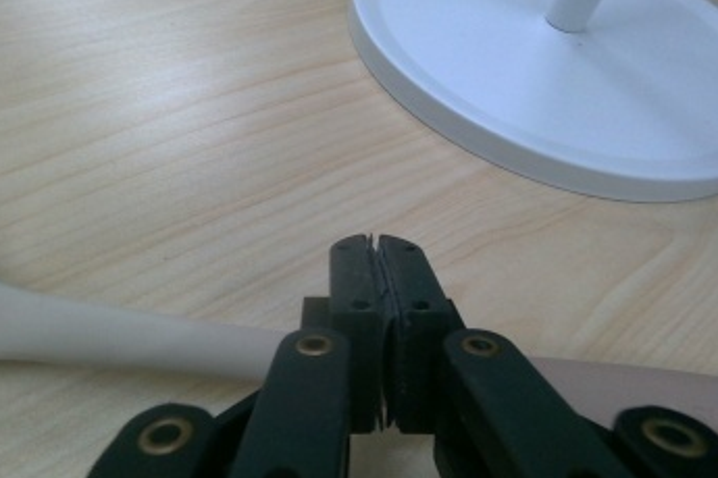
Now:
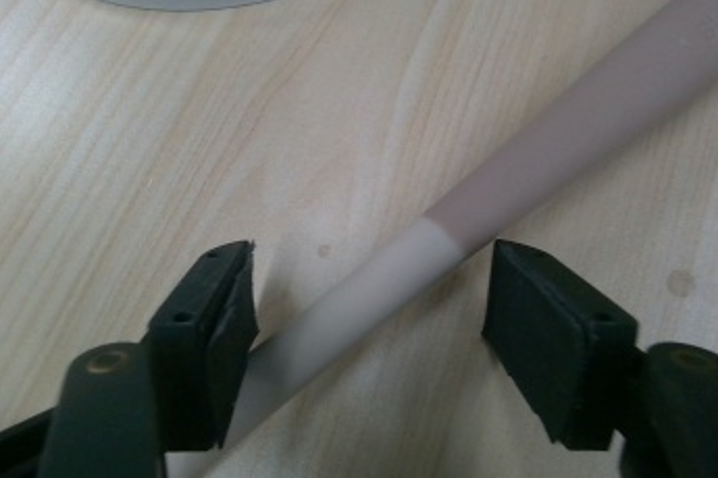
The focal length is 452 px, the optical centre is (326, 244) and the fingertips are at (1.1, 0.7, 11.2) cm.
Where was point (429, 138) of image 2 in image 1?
[613, 356]
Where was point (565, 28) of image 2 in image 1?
out of view
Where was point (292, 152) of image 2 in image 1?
[492, 293]
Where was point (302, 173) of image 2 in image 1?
[493, 314]
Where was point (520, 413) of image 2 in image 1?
out of view
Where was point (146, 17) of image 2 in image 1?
[421, 129]
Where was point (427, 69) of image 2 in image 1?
[630, 301]
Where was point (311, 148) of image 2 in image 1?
[509, 299]
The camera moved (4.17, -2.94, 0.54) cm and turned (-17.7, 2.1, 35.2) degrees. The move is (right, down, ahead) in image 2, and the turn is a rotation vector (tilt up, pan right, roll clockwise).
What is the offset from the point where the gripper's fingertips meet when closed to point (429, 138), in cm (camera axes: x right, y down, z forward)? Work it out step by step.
In image 1: (613, 356)
Lens distortion: small
Without the rotation = (613, 356) rotated by (17.7, -2.1, -35.2) degrees = (569, 40)
Shift in x = 569 - 429 = 140 px
Pixels from centre = 569 - 326 = 243 px
Depth = (focal length * move right - pixels from centre * move ahead) / shift = (452 * 4.17 - 243 * 0.54) / 140 = (1884.84 - 131.22) / 140 = 1753.62 / 140 = 12.5 cm
Right of the camera = (x - centre x) * depth / focal length = (429 - 326) * 12.5 / 452 = 2.8 cm
Down from the camera = (y - centre y) * depth / focal length = (138 - 244) * 12.5 / 452 = -2.9 cm
From the fingertips = (right, down, depth) - fingertips = (2.8, -2.9, 12.5) - (1.1, 0.7, 11.2) = (1.7, -3.6, 1.3) cm
Would closing now pinch that exact spot? no
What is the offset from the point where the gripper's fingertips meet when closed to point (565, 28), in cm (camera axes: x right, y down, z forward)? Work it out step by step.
In image 1: out of view, so can't triangulate
Depth ~ 12.7 cm
Right of the camera ~ 6.8 cm
Down from the camera ~ -6.2 cm
From the fingertips = (right, down, depth) - fingertips = (6.8, -6.2, 12.7) - (1.1, 0.7, 11.2) = (5.7, -6.9, 1.5) cm
Would closing now pinch that exact spot? no
